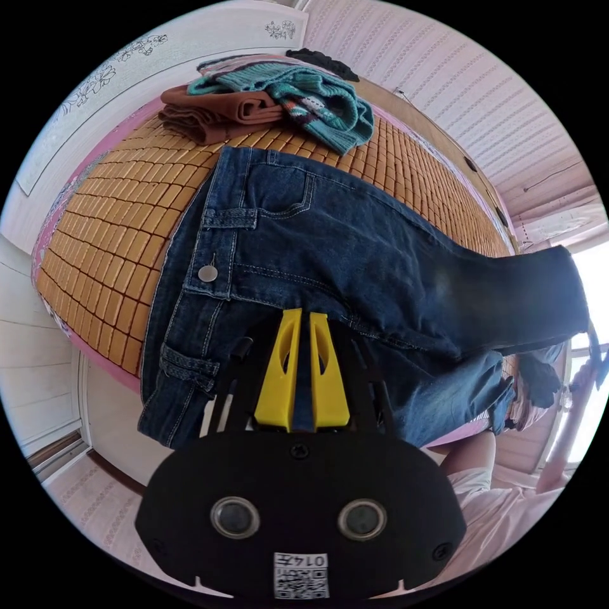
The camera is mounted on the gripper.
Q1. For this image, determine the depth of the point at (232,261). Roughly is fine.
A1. 16 cm

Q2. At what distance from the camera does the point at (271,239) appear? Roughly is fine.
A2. 17 cm

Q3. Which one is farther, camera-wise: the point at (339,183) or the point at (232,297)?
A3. The point at (339,183)

